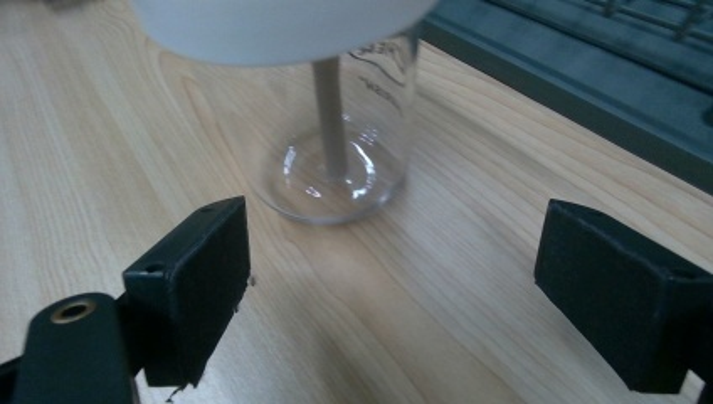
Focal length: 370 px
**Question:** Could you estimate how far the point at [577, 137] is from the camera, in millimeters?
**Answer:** ~174mm

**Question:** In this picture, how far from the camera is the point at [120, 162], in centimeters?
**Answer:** ~18.8cm

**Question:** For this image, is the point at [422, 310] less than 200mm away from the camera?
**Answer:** Yep

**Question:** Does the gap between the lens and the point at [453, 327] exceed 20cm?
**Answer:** Nope

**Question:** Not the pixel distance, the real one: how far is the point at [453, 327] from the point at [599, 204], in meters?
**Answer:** ~0.083m

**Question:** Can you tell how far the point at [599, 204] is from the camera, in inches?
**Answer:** ~6.0in

